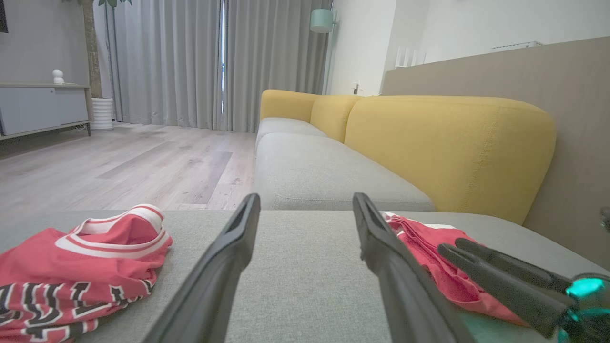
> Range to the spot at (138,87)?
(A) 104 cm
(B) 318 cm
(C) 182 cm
(B) 318 cm
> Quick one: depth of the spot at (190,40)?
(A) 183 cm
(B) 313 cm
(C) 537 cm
(B) 313 cm
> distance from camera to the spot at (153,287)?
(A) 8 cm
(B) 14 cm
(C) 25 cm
(C) 25 cm
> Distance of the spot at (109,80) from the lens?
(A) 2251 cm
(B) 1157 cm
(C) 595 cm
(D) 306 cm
(D) 306 cm
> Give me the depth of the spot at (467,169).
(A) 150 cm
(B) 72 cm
(B) 72 cm
